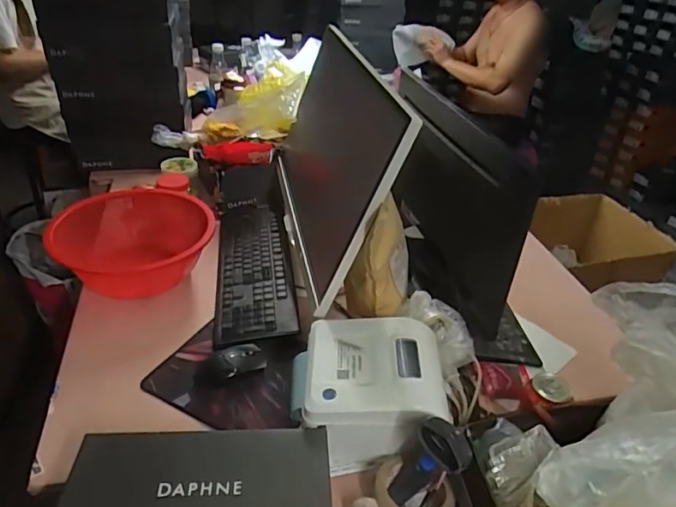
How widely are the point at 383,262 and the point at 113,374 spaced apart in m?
0.468

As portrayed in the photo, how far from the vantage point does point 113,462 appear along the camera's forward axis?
1.893 feet

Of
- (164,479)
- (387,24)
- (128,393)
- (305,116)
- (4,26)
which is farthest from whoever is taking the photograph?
(387,24)

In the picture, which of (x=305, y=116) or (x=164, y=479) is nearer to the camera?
(x=164, y=479)

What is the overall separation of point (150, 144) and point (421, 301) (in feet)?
2.634

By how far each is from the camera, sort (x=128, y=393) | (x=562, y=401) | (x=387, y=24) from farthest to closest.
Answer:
(x=387, y=24) > (x=128, y=393) > (x=562, y=401)

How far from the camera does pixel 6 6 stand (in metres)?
1.400

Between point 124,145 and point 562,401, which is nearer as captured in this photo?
point 562,401

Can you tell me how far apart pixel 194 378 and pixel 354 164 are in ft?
1.984

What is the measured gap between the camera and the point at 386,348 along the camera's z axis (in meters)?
0.712

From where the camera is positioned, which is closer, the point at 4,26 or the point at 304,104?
the point at 304,104

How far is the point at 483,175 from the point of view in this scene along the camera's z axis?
0.771m

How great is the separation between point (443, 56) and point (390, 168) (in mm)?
1826

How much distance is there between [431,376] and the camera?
2.236 ft

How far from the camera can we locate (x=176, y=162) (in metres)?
1.206

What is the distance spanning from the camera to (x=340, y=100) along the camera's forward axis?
1.175 meters

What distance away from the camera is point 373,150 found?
3.733 ft

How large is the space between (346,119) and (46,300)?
82.4cm

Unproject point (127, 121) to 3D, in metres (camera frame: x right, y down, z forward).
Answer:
(-0.496, -0.312, 1.207)

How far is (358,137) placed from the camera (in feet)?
3.807

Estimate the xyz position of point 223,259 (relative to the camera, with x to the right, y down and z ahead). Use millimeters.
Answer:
(-232, 11, 1032)

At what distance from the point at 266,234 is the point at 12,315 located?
2.959 feet

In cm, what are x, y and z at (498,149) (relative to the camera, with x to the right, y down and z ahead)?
(23.1, -15.0, 73.9)
